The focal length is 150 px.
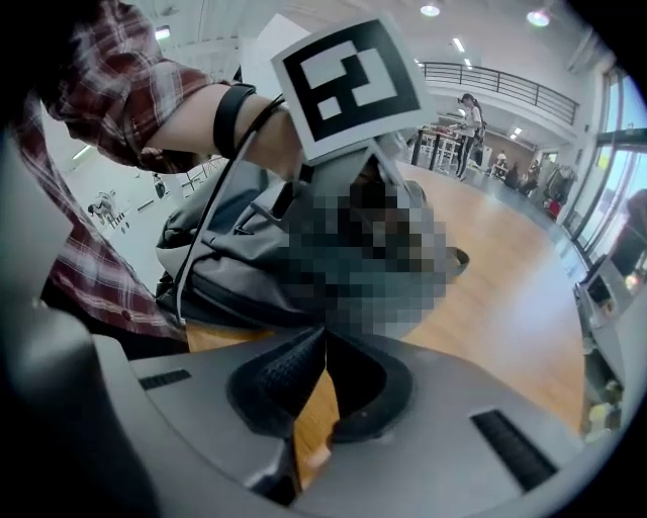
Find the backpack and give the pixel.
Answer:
(226,257)

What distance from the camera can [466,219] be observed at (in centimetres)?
31.0
